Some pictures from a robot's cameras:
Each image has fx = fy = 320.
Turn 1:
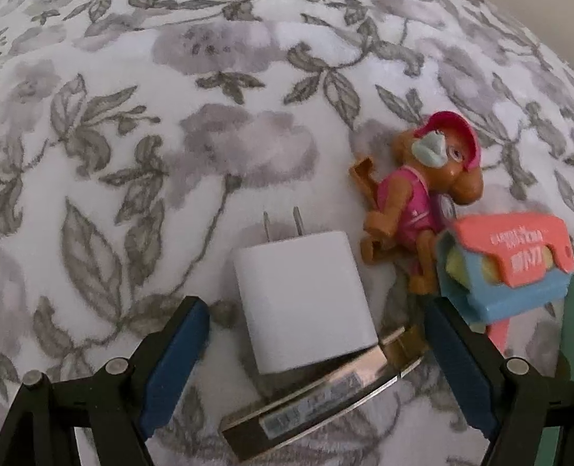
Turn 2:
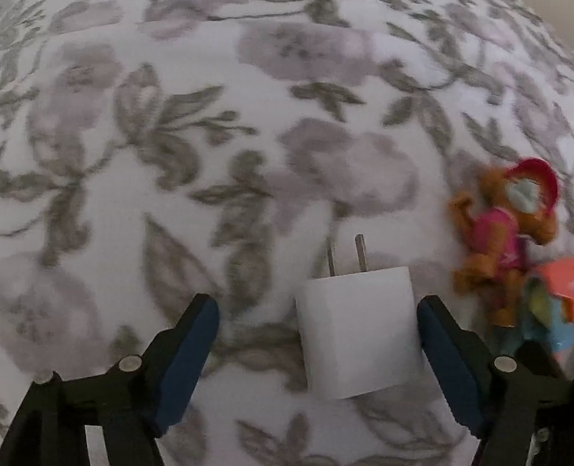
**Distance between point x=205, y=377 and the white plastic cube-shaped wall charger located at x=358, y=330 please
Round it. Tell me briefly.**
Roughly 6 centimetres.

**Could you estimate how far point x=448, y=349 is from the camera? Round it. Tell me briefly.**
It's 8 centimetres away.

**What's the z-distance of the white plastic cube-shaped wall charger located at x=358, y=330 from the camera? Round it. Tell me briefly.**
10 centimetres or so.

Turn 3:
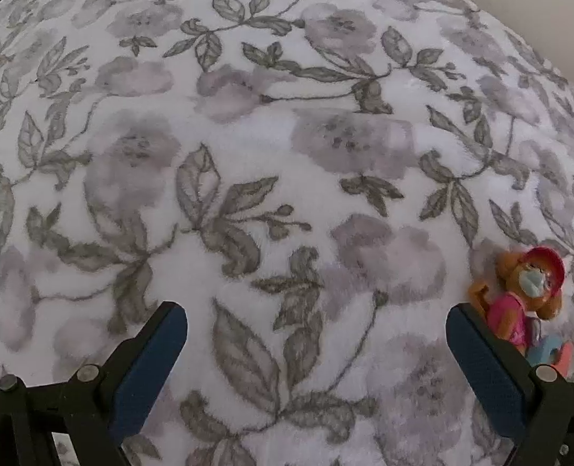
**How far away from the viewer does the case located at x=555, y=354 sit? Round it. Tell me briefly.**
About 13 centimetres from the camera.

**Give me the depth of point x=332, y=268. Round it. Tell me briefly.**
Roughly 16 centimetres.

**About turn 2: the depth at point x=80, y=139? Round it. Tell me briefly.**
Its depth is about 13 centimetres.

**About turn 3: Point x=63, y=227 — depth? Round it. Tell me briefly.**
The depth is 16 centimetres.

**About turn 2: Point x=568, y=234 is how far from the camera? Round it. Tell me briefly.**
Estimated at 15 centimetres.

